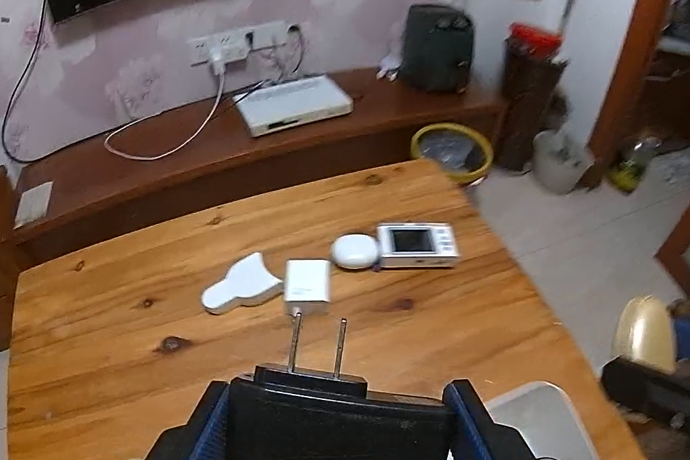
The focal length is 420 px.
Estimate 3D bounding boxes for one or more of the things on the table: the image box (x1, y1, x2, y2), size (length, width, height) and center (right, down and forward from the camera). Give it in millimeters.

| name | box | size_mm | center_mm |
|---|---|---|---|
| white cube charger | [283, 260, 330, 316] | [55, 45, 26] | [-39, 66, 432] |
| white plastic scraper | [201, 252, 283, 314] | [81, 55, 22] | [-115, 64, 434] |

